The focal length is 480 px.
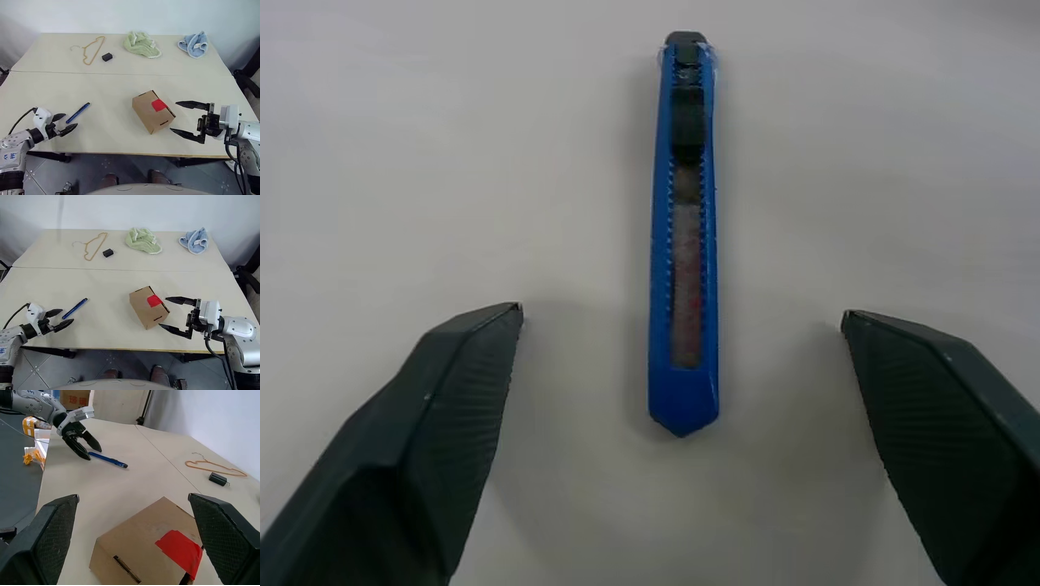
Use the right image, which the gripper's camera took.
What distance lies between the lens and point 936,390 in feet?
0.224

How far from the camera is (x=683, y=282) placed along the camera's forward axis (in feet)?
0.341

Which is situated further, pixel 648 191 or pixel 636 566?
pixel 648 191

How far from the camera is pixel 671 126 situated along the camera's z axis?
0.397ft

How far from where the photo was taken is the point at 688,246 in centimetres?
10.8

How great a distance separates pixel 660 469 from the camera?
0.298ft

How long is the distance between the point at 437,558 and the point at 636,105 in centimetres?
12.0

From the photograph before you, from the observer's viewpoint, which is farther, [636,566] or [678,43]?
[678,43]

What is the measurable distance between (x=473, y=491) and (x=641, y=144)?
0.313ft

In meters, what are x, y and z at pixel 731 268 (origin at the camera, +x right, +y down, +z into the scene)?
(0.020, -0.006, 0.113)

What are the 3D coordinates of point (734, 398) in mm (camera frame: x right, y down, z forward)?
(18, 21, 98)

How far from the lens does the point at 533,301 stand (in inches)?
4.26

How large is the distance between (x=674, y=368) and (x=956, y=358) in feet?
0.154

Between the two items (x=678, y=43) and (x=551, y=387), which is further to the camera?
(x=678, y=43)

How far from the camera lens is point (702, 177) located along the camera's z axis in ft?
0.378

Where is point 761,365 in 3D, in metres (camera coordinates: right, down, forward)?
(0.024, 0.015, 0.101)

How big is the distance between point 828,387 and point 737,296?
27 mm

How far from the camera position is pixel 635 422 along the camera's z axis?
0.095 meters

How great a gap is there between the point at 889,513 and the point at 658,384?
0.048 m

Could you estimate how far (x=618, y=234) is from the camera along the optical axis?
4.59 inches

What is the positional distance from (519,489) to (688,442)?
0.033 metres
